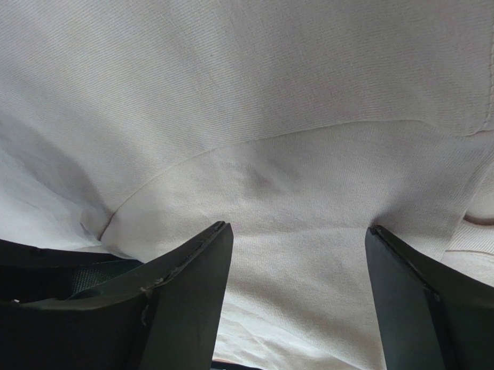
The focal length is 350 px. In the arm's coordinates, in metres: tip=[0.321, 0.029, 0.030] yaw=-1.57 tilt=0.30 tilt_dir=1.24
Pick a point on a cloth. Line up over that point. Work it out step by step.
Cloth: at (301, 120)
Going straight down, the gripper lands at: (302, 214)
Error right in the picture ≈ -0.001 m
Error up in the picture ≈ 0.048 m
Picture right, in the arm's axes = (cos(yaw), sin(yaw)) = (cos(-1.57), sin(-1.57)) = (0.001, -1.000)
Picture up, in the arm's axes = (-sin(yaw), cos(yaw)) = (1.000, 0.001)
Move = error right × picture right + error up × picture up = -0.001 × (0.001, -1.000) + 0.048 × (1.000, 0.001) = (0.048, 0.001) m
New position = tip + move = (0.321, 0.029) + (0.048, 0.001) = (0.369, 0.030) m
Length of the move = √(0.048² + 0.001²) = 0.048 m
Lined up before moving (within 0.02 m)? 0.048 ≥ 0.02, so no
